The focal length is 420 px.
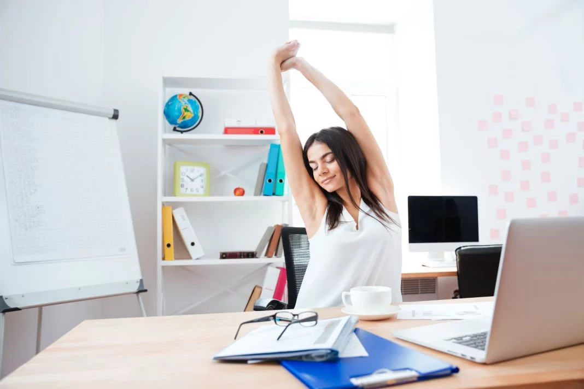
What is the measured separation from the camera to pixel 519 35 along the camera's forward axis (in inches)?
129

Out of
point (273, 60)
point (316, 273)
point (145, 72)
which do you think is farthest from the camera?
point (145, 72)

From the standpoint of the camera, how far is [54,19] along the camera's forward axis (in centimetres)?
238

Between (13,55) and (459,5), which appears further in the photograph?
(459,5)

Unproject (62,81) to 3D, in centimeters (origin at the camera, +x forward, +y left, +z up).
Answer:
(245, 133, 66)

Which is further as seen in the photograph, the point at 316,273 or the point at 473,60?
the point at 473,60

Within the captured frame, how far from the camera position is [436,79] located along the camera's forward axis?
312 cm

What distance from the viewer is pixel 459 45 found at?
10.4 ft

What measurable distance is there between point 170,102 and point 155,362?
2.18 metres

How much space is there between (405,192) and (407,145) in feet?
1.28

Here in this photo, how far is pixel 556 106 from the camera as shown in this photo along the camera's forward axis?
3.28m

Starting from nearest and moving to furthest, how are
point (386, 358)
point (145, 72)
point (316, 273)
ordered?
point (386, 358) → point (316, 273) → point (145, 72)

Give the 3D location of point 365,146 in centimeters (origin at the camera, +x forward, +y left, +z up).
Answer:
(171, -30, 19)

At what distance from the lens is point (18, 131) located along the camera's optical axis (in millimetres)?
1886

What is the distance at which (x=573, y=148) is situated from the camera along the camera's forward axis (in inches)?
129

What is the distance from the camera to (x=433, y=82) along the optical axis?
316 centimetres

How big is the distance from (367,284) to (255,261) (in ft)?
3.97

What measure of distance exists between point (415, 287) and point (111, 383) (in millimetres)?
2593

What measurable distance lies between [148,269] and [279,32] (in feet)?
6.18

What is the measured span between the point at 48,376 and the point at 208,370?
0.79 ft

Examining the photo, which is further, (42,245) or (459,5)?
(459,5)

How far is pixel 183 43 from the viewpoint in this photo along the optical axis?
2939 millimetres

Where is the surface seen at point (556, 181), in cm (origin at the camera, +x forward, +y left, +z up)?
(324, -203, 10)
